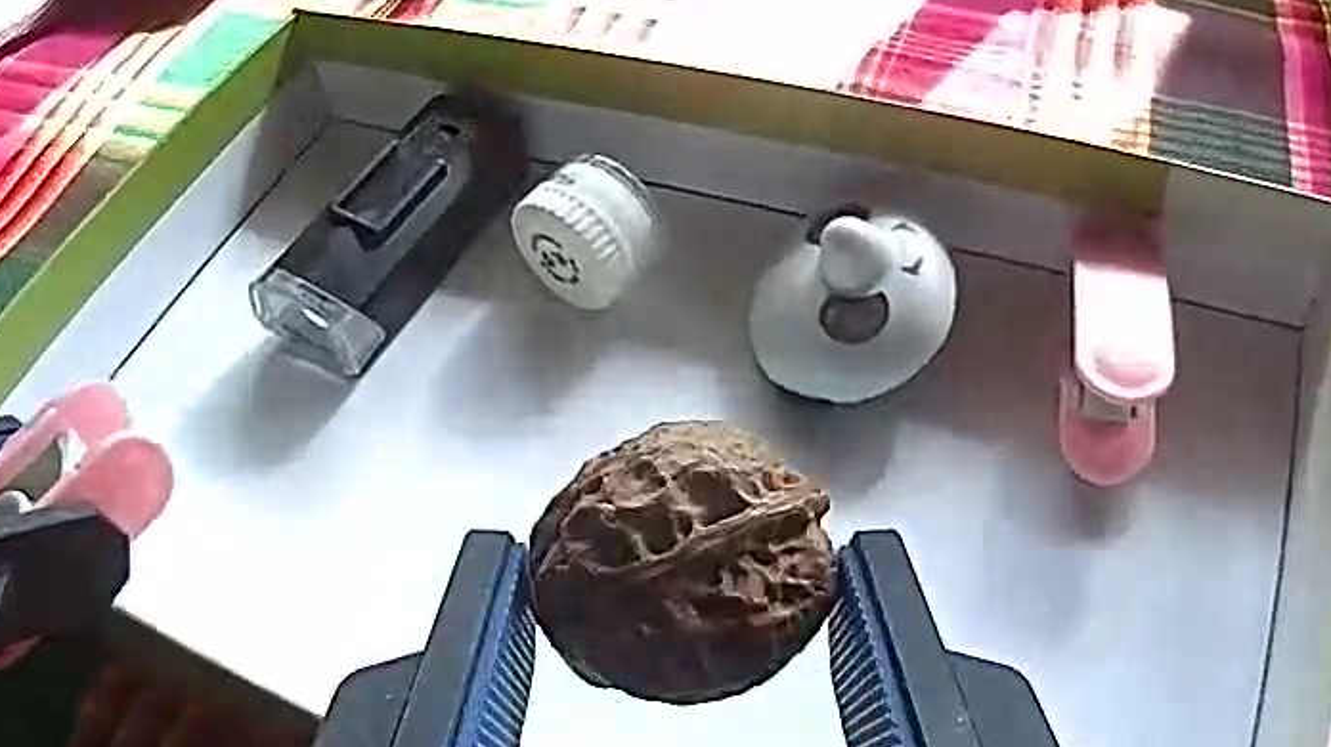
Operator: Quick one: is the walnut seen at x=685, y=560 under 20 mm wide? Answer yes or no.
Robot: no
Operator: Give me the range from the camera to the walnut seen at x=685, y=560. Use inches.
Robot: around 4.3 in
